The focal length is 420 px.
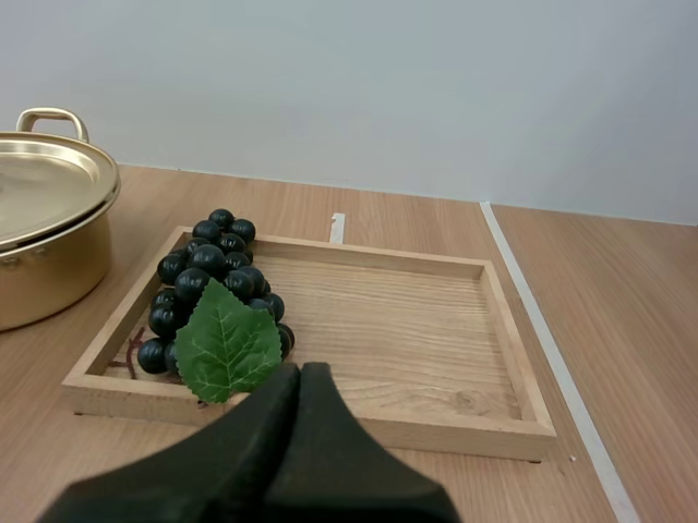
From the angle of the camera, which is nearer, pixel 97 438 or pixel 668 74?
pixel 97 438

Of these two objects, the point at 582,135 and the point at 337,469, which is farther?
the point at 582,135

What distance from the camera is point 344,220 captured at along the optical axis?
0.425 meters

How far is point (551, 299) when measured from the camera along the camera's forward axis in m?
0.355

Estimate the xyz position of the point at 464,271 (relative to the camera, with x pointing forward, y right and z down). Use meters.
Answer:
(0.346, 0.092, 0.005)

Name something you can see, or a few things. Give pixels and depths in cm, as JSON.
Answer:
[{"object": "wooden tray", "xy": [436, 326], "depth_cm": 30.3}]

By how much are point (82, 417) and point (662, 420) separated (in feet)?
1.137

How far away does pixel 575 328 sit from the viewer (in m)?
0.328

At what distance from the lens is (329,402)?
3.61 inches

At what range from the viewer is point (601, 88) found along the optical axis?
0.410 m

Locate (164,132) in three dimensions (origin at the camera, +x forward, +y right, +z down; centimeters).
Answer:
(45.3, -20.2, -14.4)

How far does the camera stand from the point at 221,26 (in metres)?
0.390

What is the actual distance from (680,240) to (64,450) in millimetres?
580

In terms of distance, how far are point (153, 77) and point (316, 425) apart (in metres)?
0.448

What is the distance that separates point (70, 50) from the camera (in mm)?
407

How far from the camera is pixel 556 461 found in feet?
0.773

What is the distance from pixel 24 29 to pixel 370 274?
1.317 ft

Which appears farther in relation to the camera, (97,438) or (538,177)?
(538,177)
